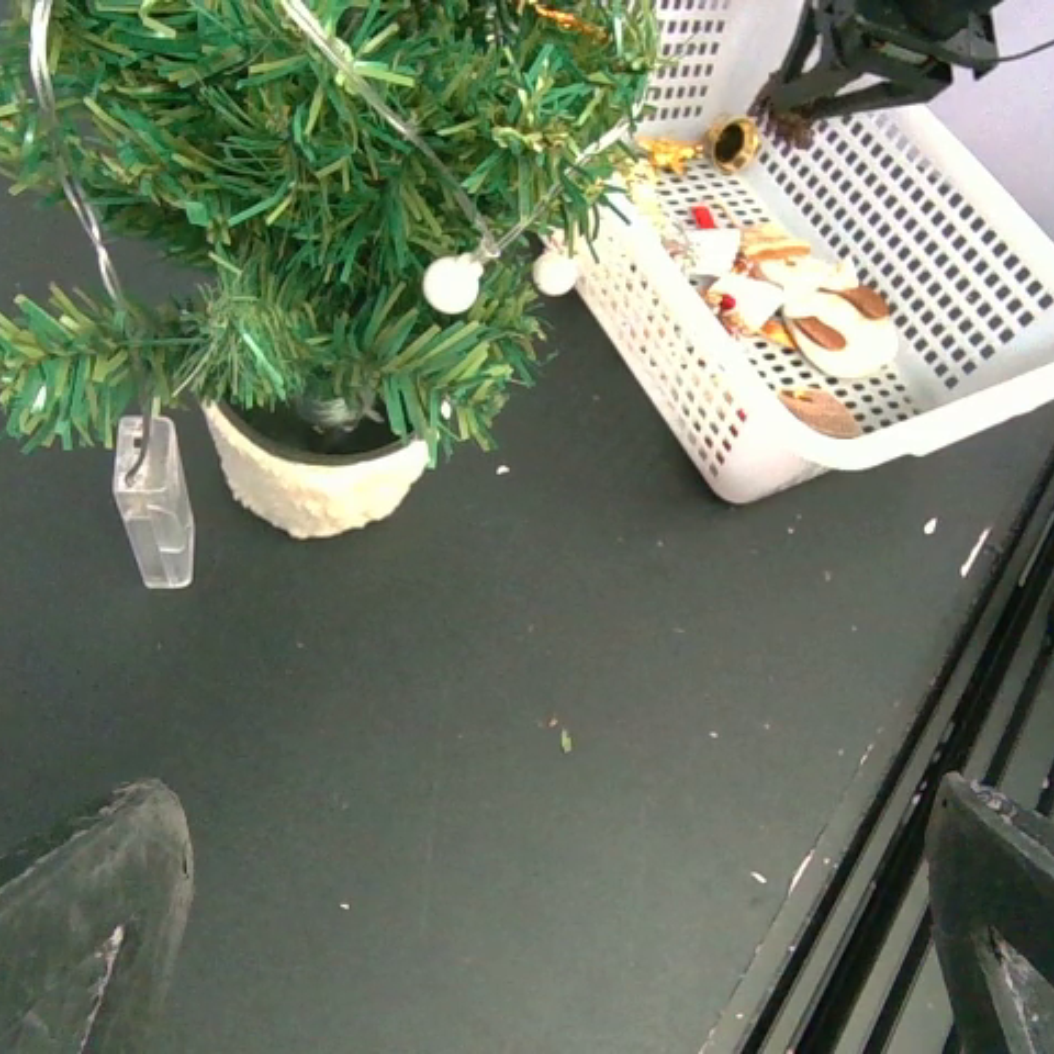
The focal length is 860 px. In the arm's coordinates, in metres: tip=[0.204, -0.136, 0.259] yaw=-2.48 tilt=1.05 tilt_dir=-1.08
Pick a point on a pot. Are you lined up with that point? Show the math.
Pot: pixel (315, 495)
Going straight down, the gripper lands at: (367, 1008)
Gap right in the picture ≈ -0.047 m
Gap up in the picture ≈ 0.176 m
Picture right, in the arm's axes = (cos(yaw), sin(yaw)) = (cos(-2.48), sin(-2.48)) = (-0.789, -0.614)
Picture up, in the arm's axes = (-sin(yaw), cos(yaw)) = (0.614, -0.789)
Move = gap right × picture right + gap up × picture up = -0.047 × (-0.789, -0.614) + 0.176 × (0.614, -0.789) = (0.145, -0.110) m
Goal = tip + move = (0.204, -0.136) + (0.145, -0.110) = (0.349, -0.246) m
Length of the move = √(0.145² + (-0.110)²) = 0.182 m
Lined up (within 0.02 m)? 0.182 ≥ 0.02, so no
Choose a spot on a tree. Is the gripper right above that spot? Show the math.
Tree: pixel (216, 141)
Going straight down, the gripper lands at: (367, 1008)
Gap right in the picture ≈ -0.076 m
Gap up in the picture ≈ 0.169 m
Picture right, in the arm's axes = (cos(yaw), sin(yaw)) = (cos(-2.48), sin(-2.48)) = (-0.789, -0.614)
Picture up, in the arm's axes = (-sin(yaw), cos(yaw)) = (0.614, -0.789)
Move = gap right × picture right + gap up × picture up = -0.076 × (-0.789, -0.614) + 0.169 × (0.614, -0.789) = (0.164, -0.087) m
Goal = tip + move = (0.204, -0.136) + (0.164, -0.087) = (0.368, -0.223) m
Length of the move = √(0.164² + (-0.087)²) = 0.186 m
Lined up (within 0.02 m)? 0.186 ≥ 0.02, so no
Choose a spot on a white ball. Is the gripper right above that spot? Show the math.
White ball: pixel (451, 279)
Going straight down, the gripper lands at: (367, 1008)
Gap right in the picture ≈ -0.014 m, ignoring height (the point only appears right of the landing spot because of the viewpoint)
Gap up in the picture ≈ 0.161 m
Picture right, in the arm's axes = (cos(yaw), sin(yaw)) = (cos(-2.48), sin(-2.48)) = (-0.789, -0.614)
Picture up, in the arm's axes = (-sin(yaw), cos(yaw)) = (0.614, -0.789)
Move = gap right × picture right + gap up × picture up = -0.014 × (-0.789, -0.614) + 0.161 × (0.614, -0.789) = (0.110, -0.118) m
Goal = tip + move = (0.204, -0.136) + (0.110, -0.118) = (0.314, -0.254) m
Length of the move = √(0.110² + (-0.118)²) = 0.161 m
Lined up (within 0.02 m)? 0.161 ≥ 0.02, so no
